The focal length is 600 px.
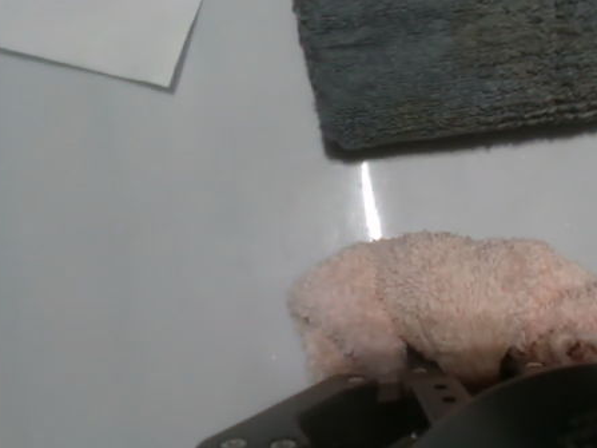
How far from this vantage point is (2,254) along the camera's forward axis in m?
0.25

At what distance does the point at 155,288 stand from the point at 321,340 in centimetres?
10.2

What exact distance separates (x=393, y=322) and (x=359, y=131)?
0.266 feet

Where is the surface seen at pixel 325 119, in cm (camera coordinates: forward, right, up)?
(20.9, 0.9, 3.6)

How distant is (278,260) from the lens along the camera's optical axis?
9.35 inches

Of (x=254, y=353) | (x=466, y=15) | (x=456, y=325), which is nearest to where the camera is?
(x=456, y=325)

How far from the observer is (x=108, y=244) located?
0.24 m

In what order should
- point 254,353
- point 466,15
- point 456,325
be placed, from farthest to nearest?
point 254,353 > point 466,15 > point 456,325

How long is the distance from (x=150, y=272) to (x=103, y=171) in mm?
44

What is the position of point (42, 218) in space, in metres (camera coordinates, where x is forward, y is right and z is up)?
(0.248, -0.100, 0.002)

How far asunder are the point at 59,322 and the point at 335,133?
129 mm

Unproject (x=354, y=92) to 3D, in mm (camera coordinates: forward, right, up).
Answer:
(204, 19, 44)

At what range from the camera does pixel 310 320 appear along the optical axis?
16.3 centimetres

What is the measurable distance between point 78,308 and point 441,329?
0.504ft

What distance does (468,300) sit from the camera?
0.15 metres

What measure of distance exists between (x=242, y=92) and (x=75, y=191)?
0.251 feet

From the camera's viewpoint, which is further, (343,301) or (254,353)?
(254,353)

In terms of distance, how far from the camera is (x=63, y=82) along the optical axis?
0.25 meters

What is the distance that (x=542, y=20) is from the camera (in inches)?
7.64

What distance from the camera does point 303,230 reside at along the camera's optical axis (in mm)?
238

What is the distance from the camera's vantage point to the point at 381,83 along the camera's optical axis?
0.664ft

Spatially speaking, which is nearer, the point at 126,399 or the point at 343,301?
the point at 343,301
